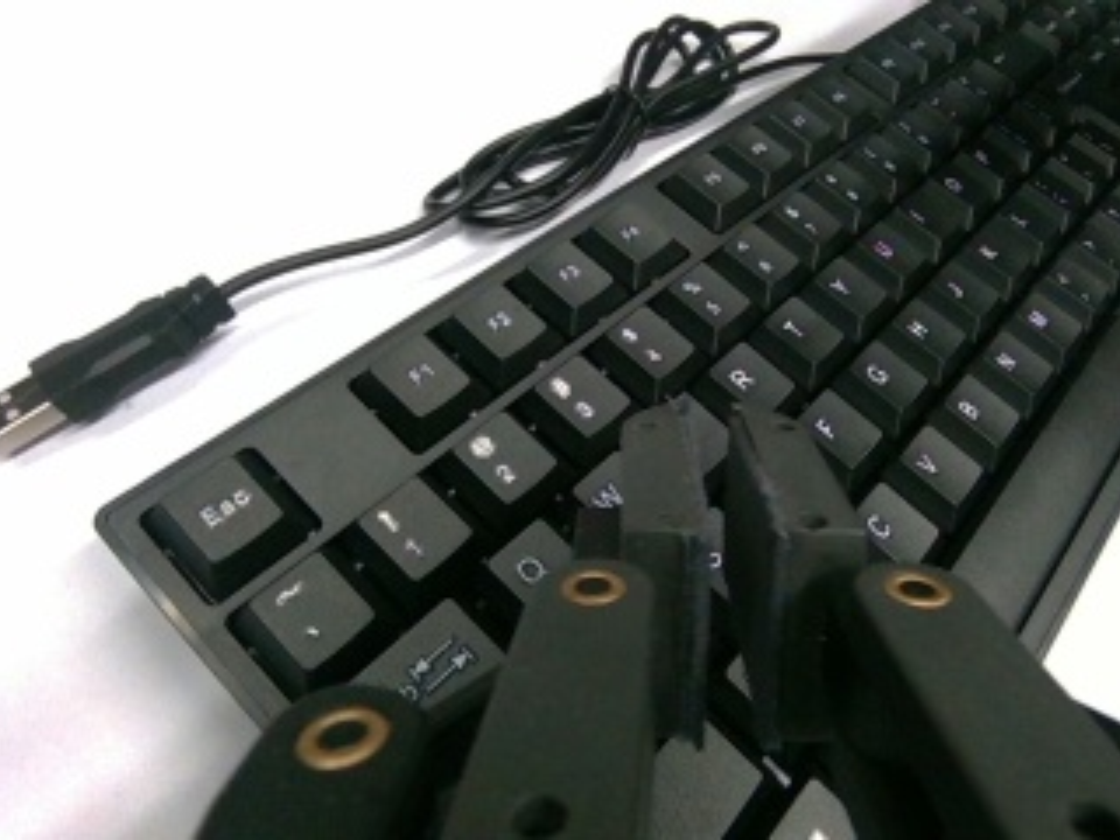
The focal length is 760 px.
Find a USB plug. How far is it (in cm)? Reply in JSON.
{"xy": [106, 362], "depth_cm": 13.9}
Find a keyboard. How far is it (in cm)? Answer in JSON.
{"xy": [925, 264], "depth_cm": 18.2}
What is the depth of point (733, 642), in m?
0.107
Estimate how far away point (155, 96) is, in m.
0.191
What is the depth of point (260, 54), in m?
0.207
